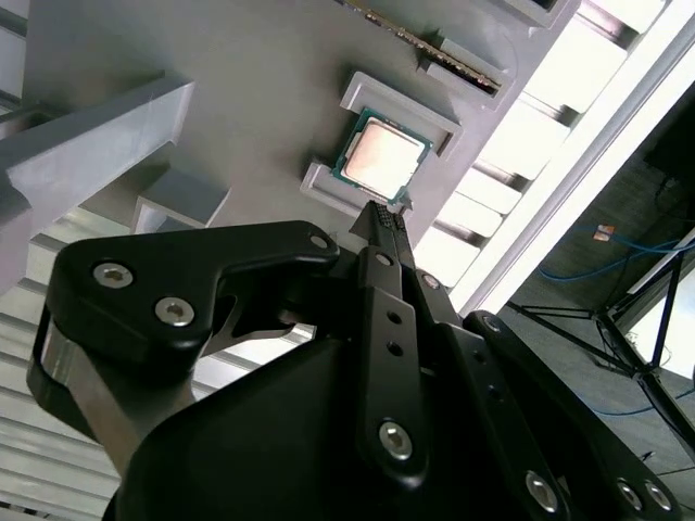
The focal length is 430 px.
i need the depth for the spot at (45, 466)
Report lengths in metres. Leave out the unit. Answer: 0.394
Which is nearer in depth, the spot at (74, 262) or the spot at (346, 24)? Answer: spot at (74, 262)
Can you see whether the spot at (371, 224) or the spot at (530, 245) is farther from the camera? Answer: spot at (530, 245)
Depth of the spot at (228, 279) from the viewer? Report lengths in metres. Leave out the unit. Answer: 0.091
